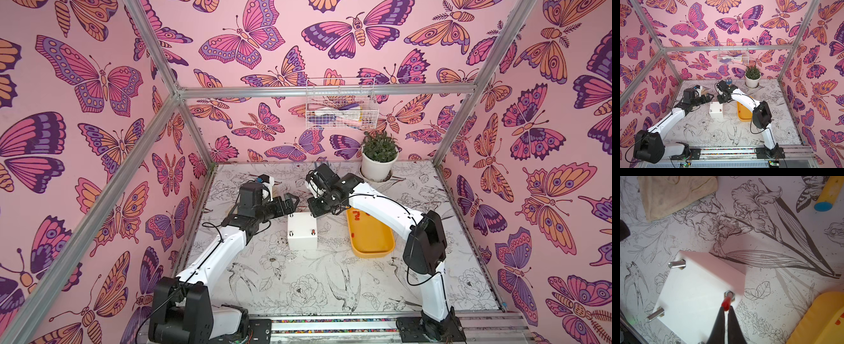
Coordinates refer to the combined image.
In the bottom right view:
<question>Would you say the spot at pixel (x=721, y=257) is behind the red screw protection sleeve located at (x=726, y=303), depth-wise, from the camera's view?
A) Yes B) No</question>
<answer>A</answer>
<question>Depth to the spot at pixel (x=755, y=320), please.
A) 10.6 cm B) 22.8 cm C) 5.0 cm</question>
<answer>B</answer>
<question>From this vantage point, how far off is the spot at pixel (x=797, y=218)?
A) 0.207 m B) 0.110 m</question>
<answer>A</answer>
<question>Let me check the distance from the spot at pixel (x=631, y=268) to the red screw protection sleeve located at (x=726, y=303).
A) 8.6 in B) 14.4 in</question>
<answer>B</answer>
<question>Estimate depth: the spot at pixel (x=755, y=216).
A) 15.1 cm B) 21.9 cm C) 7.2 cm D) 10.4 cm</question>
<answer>B</answer>
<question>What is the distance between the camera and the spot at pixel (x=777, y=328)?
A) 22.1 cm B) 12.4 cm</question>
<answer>A</answer>
